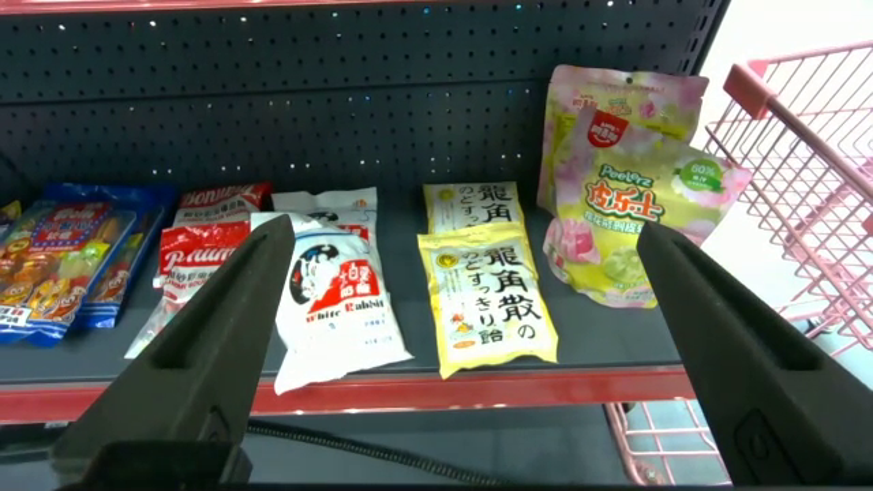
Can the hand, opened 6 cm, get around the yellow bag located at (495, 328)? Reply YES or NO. NO
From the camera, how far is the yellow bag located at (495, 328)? Close to 41.1 cm.
